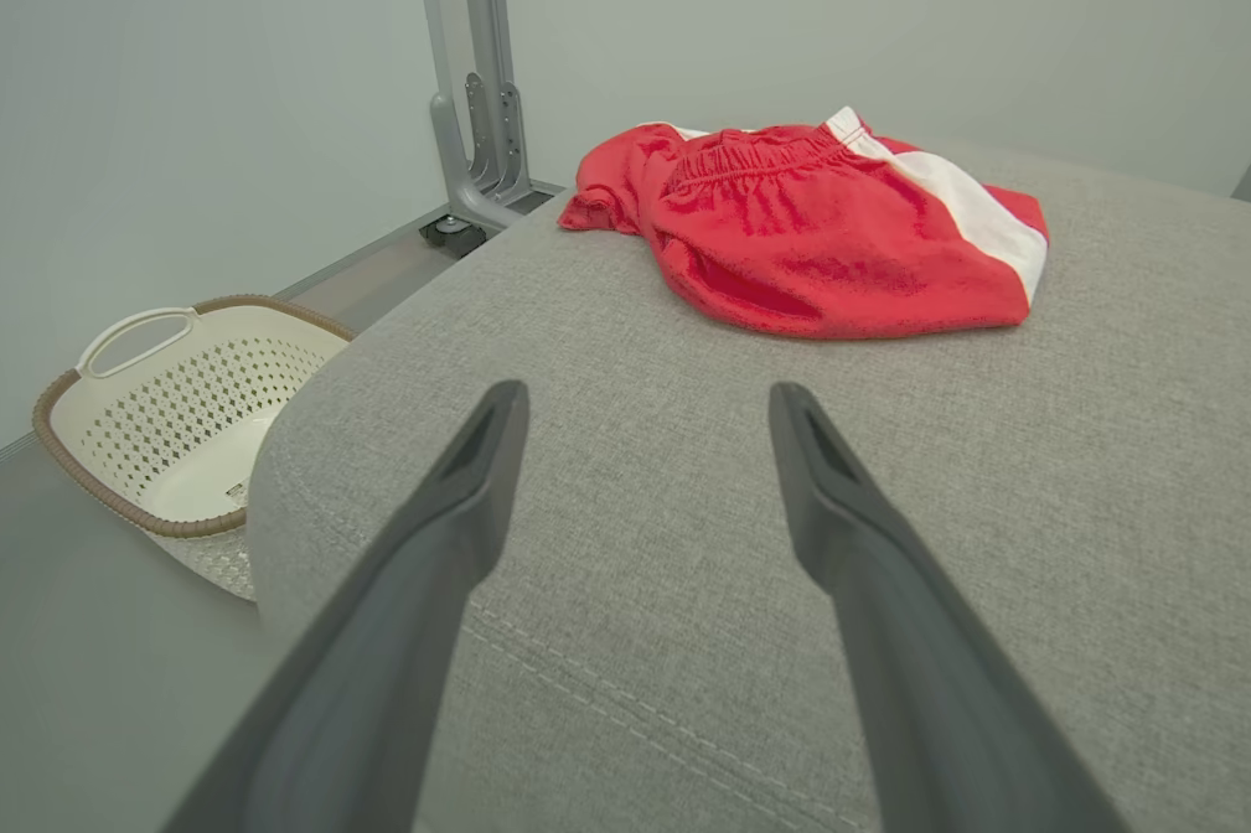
How long is the red garment seen at (825, 236) from one end to the other?
Answer:
approximately 19.0 centimetres
